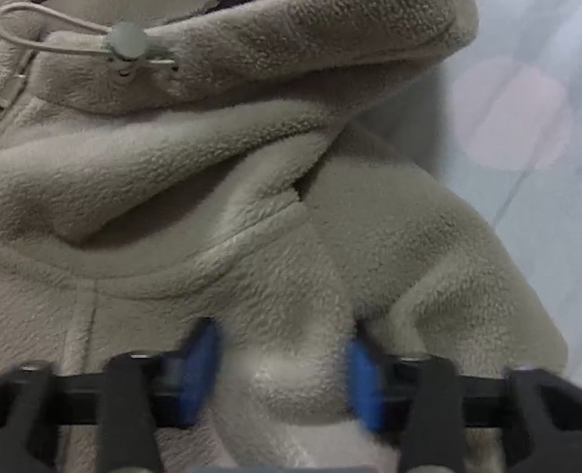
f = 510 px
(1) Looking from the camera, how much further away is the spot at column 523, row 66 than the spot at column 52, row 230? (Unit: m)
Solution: 0.095 m
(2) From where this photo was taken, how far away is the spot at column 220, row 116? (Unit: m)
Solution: 0.147 m
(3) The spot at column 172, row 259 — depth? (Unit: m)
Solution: 0.142 m
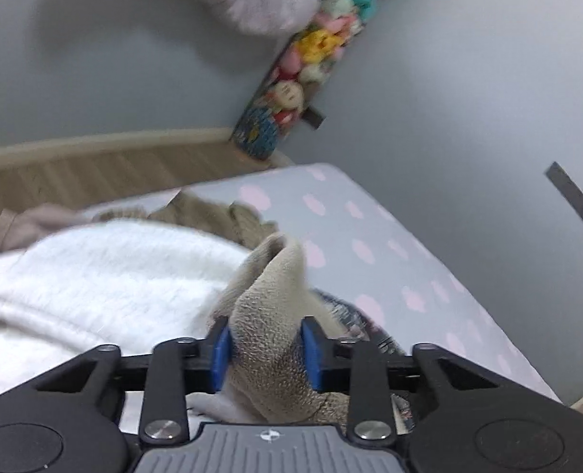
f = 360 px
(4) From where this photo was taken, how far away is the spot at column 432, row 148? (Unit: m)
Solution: 1.613 m
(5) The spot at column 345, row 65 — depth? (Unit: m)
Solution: 1.692 m
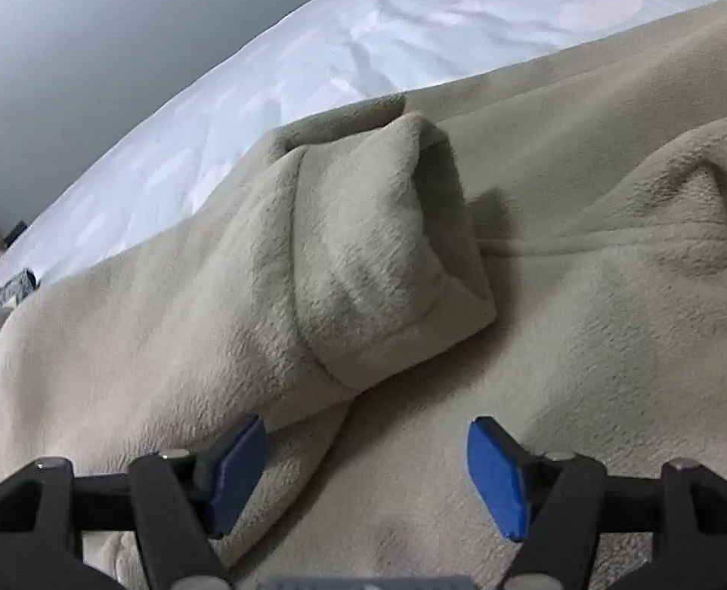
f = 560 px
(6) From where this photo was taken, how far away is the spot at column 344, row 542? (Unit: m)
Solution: 0.171 m
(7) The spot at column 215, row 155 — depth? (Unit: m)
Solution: 0.584 m
